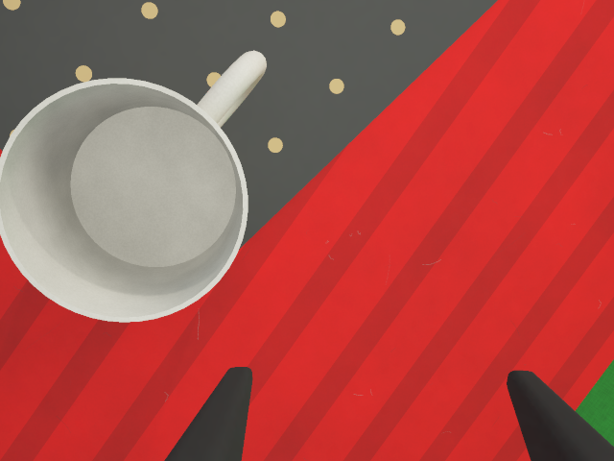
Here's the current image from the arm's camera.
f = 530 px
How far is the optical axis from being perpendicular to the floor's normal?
About 78 degrees
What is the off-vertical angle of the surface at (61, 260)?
About 1 degree
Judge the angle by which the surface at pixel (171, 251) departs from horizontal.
About 0 degrees
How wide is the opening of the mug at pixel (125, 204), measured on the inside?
About 0.079 metres
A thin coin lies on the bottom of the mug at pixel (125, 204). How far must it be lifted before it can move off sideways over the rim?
About 0.074 metres
